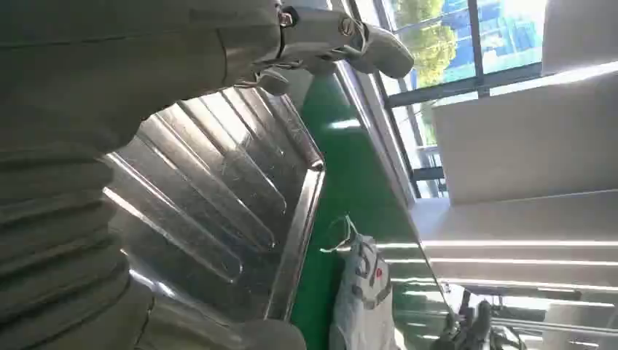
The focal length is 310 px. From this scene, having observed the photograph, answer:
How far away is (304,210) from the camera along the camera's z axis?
0.911 ft

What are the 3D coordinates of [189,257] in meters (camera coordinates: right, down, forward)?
(-0.073, 0.047, 0.181)

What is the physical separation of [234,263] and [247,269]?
13 mm

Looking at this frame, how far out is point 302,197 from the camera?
0.936 feet

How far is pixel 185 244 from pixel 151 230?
0.02 m

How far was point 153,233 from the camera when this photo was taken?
0.17 meters

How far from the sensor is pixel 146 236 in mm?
162

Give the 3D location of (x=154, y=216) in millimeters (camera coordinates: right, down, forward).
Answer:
(-86, 22, 168)

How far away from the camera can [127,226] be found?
15.5cm

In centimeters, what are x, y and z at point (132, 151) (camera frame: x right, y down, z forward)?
(-9.6, -1.3, 16.4)

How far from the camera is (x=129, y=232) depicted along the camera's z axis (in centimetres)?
15.5

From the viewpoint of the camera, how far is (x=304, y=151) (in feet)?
0.97

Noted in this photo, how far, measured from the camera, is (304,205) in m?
0.28

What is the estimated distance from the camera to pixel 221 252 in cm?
20.2
